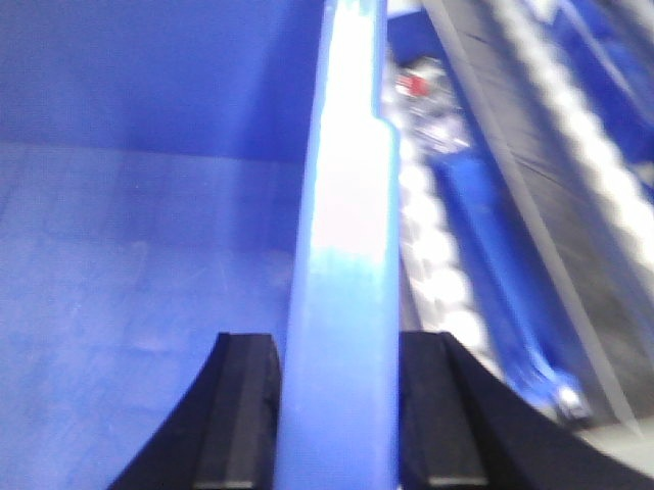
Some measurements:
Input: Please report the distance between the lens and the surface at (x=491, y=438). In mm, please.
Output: That's 77 millimeters.
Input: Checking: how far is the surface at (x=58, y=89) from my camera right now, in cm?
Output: Looks like 30 centimeters.
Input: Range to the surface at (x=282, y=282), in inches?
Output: Depth: 13 inches.
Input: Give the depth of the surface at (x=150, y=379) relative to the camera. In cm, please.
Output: Close to 28 centimeters.
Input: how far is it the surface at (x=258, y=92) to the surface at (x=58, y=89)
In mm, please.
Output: 121 millimeters
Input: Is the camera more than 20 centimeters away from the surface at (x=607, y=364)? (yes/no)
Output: Yes
